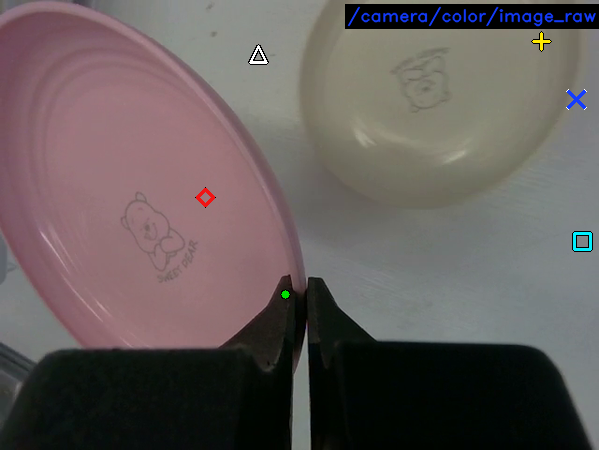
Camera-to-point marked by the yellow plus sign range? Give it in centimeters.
25.1

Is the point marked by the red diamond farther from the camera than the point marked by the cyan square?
No.

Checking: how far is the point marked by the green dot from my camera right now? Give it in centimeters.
11.8

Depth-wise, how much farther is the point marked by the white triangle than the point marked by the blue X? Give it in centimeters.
8.1

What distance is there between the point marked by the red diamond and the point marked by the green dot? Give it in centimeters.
6.7

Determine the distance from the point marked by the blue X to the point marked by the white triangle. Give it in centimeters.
27.7

